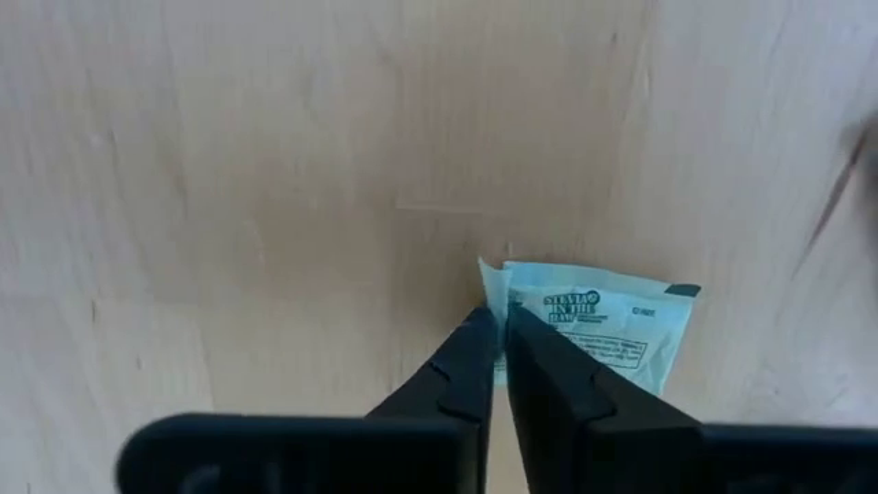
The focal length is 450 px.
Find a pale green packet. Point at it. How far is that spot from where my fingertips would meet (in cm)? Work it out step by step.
Where the fingertips would meet: pixel (483, 329), depth ≈ 11.0 cm
Pale green packet: pixel (620, 313), depth ≈ 9.9 cm
Forward = object depth - fingertip depth = 9.9 - 11.0 = -1.1 cm
Right of the fingertips ≈ 3.0 cm
Down from the fingertips ≈ -0.5 cm
Straight-line distance = √(forward² + right² + down²) = √((-1.1)² + 3.0² + (-0.5)²) = 3.2 cm
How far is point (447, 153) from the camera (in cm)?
9.0
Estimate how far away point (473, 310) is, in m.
0.10
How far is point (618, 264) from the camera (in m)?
0.10
